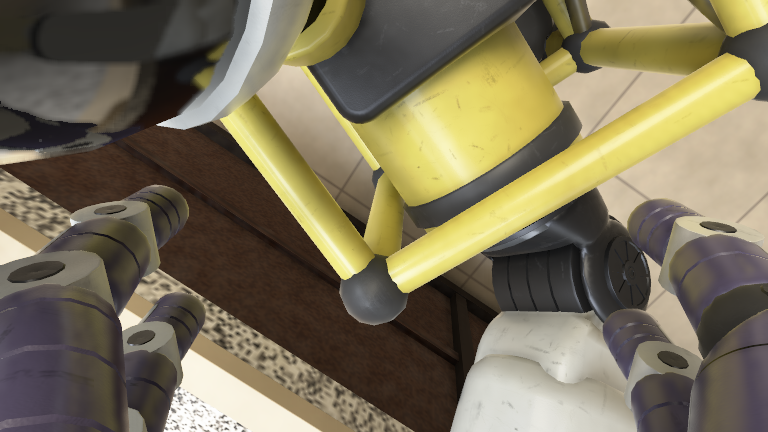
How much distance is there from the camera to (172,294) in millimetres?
209

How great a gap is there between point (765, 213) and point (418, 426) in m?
1.398

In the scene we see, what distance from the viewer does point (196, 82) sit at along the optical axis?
0.322 ft

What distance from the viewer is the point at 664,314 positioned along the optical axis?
4.907ft

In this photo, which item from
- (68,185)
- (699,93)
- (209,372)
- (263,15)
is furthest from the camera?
(68,185)

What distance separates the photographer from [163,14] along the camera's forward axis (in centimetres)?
7.3

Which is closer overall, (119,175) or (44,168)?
(44,168)

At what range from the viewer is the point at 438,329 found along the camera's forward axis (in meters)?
1.265

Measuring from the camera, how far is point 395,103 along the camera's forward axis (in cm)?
30.4

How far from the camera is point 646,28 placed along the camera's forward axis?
33.5 centimetres

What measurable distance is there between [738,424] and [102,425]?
105mm

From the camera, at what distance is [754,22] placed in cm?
21.9

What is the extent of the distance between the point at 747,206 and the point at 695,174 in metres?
0.213

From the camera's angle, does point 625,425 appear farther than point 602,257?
No

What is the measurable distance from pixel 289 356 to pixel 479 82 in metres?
0.544

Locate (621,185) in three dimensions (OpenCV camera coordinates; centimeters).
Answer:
(82.6, -10.6, 138.2)

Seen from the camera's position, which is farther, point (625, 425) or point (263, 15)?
point (625, 425)

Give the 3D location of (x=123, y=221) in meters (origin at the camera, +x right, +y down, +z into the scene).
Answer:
(-0.095, 0.002, 0.144)

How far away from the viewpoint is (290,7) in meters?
0.092

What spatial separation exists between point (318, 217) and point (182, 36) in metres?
0.210

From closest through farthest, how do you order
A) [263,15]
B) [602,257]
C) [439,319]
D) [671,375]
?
[263,15], [671,375], [602,257], [439,319]

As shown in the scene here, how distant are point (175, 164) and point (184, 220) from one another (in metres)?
1.114

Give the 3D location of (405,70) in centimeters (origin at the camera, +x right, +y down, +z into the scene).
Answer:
(1.6, -10.5, 28.8)
